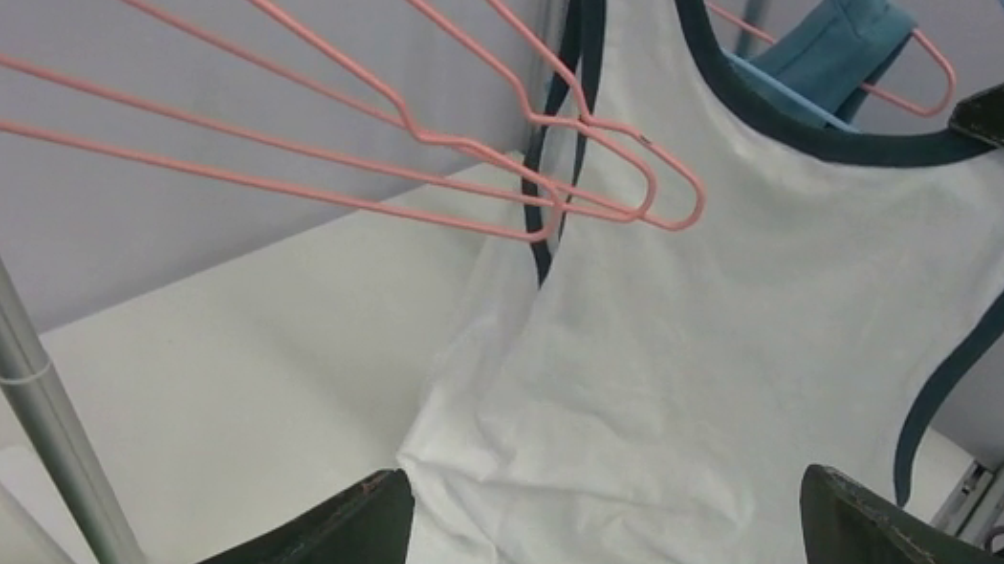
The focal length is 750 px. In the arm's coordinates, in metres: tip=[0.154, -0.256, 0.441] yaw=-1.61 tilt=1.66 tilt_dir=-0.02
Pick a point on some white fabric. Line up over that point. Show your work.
White fabric: at (624, 419)
Where the gripper would land: below the picture
Offset right in the picture ≈ 0.059 m
Offset up in the picture ≈ 0.282 m
Picture right, in the arm's axes = (cos(yaw), sin(yaw)) = (cos(-1.61), sin(-1.61)) = (-0.039, -0.999)
Picture up, in the arm's axes = (-sin(yaw), cos(yaw)) = (0.999, -0.039)
Move = offset right · picture right + offset up · picture up = 0.059 · (-0.039, -0.999) + 0.282 · (0.999, -0.039) = (0.279, -0.070) m
Goal = tip + move = (0.154, -0.256) + (0.279, -0.070) = (0.433, -0.326) m
Length of the move = √(0.279² + (-0.070)²) = 0.288 m
Already lined up (within 0.02 m)? 0.288 ≥ 0.02, so no
